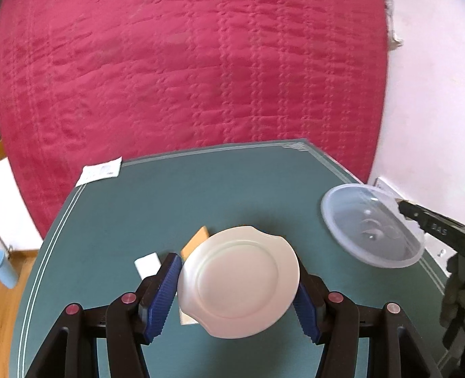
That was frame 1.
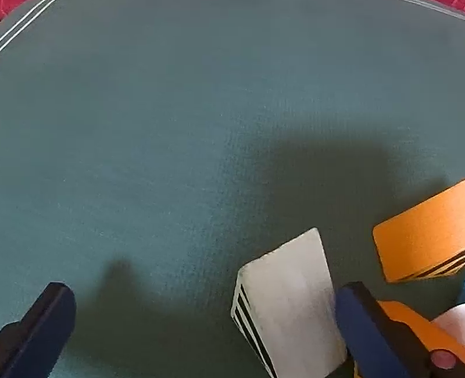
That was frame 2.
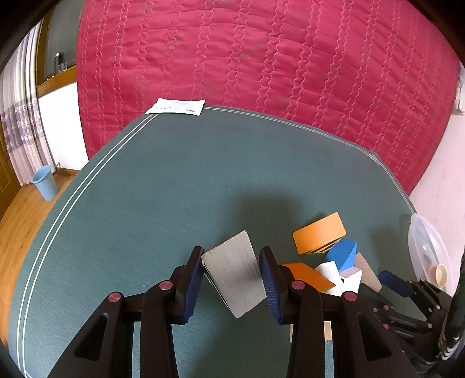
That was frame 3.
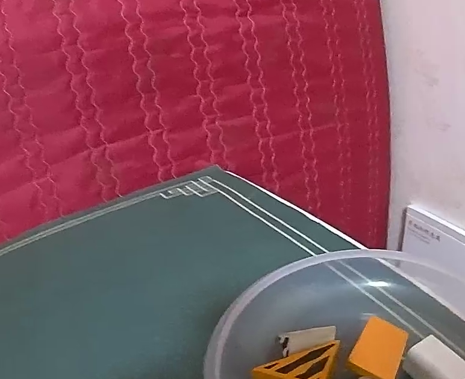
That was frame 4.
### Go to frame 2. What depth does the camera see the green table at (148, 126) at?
20 centimeters

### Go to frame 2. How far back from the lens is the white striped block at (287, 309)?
11 centimeters

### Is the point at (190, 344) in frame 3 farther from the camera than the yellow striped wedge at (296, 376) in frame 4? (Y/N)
N

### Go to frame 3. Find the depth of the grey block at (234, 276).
11 centimeters

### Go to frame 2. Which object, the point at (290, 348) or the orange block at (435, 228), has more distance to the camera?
the orange block at (435, 228)

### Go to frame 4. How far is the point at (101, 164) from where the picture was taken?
57 centimeters

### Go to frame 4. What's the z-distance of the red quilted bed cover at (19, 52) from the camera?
47 centimeters

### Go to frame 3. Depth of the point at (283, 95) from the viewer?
46 centimeters

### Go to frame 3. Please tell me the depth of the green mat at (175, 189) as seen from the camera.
22 centimeters

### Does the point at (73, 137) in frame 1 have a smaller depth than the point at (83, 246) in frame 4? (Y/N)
N

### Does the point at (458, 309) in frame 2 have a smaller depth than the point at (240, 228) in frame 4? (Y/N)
Y

